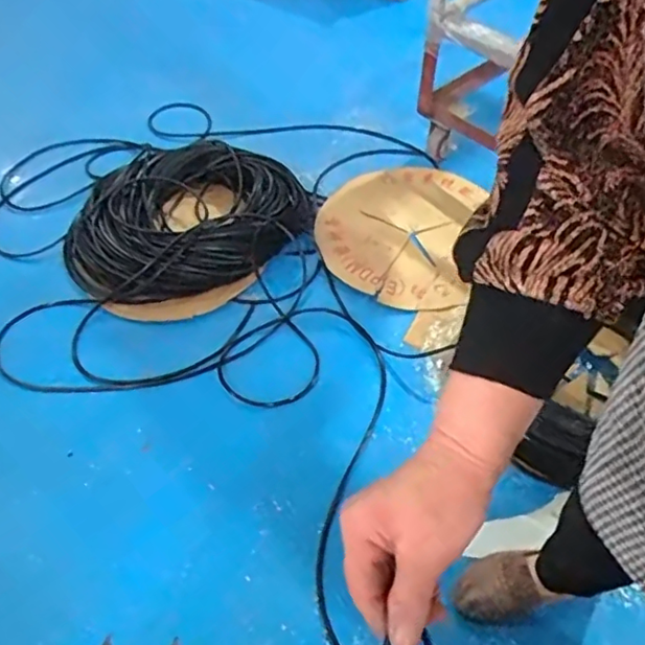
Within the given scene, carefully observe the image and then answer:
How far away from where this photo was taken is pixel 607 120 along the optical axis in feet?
1.046

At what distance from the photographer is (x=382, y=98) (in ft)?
6.636

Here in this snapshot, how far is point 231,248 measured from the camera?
1329 mm

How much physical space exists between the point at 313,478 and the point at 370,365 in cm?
26.2

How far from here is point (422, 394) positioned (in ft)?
3.917

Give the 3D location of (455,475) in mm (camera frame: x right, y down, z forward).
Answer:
(71, 83, 330)

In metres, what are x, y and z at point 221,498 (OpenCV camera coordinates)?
(-0.187, 0.320, 1.088)

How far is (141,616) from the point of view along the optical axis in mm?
946

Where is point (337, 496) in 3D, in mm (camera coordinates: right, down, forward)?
(24, 309, 1073)

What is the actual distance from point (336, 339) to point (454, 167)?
609 millimetres

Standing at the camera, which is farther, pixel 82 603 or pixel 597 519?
pixel 82 603

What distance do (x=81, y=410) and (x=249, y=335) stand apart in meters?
0.371

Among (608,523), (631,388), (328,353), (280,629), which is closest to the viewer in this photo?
(631,388)

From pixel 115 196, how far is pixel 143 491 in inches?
29.10

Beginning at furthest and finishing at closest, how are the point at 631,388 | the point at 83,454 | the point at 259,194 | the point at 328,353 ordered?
the point at 259,194 > the point at 328,353 > the point at 83,454 > the point at 631,388

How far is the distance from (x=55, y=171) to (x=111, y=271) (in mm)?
482

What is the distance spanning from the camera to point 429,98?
4.892 ft

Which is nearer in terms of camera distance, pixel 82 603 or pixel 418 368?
pixel 82 603

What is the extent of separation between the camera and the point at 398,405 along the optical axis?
1.181 metres

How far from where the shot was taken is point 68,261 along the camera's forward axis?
4.528ft

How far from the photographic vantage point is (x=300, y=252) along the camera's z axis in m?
1.398

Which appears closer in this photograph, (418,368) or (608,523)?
(608,523)

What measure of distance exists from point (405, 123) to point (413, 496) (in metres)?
1.659
